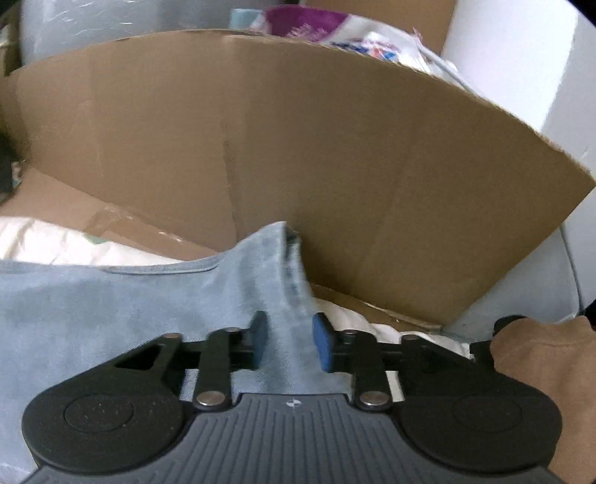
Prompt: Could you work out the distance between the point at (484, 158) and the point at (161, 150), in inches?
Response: approx. 11 inches

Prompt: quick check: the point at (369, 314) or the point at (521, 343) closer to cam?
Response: the point at (521, 343)

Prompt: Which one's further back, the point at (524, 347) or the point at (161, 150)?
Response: the point at (161, 150)

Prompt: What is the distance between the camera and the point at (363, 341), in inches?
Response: approx. 3 inches

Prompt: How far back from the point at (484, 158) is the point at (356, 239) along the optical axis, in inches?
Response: approx. 3 inches

